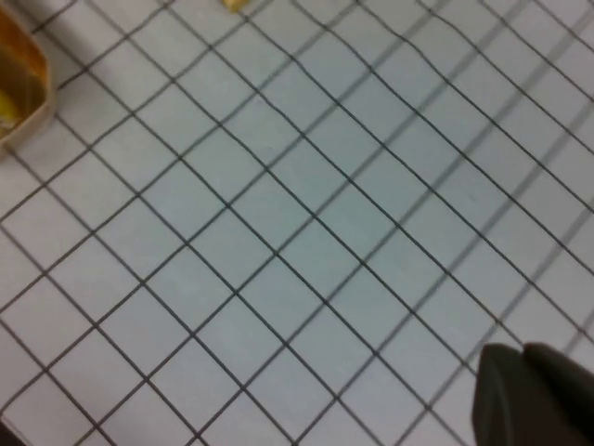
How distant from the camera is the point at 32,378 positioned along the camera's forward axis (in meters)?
0.36

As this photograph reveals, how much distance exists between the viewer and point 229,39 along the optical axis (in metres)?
0.44

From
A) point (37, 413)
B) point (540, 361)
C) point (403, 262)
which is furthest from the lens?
point (403, 262)

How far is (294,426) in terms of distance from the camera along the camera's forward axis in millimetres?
376

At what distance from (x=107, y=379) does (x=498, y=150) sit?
1.098 ft

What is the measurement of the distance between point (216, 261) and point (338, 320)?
0.312ft

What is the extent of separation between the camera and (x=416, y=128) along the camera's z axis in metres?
0.44

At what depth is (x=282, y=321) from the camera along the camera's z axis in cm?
39.2

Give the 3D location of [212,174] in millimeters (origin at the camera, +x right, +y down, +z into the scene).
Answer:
(-61, -44, 410)

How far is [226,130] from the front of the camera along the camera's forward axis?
0.42 meters

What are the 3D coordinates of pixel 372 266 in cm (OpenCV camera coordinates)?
(5.6, 2.3, 41.0)

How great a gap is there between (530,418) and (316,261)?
1.050 feet

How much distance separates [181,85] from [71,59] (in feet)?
0.27

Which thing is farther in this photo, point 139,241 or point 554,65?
point 554,65

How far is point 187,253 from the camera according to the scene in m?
0.39

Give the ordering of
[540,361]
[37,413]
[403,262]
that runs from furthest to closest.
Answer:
[403,262]
[37,413]
[540,361]

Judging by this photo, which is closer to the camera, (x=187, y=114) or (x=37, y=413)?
(x=37, y=413)

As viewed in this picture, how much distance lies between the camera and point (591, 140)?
46.2 centimetres

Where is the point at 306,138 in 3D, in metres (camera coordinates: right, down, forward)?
(0.009, -0.073, 0.428)

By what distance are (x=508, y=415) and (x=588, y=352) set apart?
379mm

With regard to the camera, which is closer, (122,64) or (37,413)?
(37,413)

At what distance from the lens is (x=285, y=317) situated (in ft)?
1.29

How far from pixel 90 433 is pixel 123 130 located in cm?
20.7
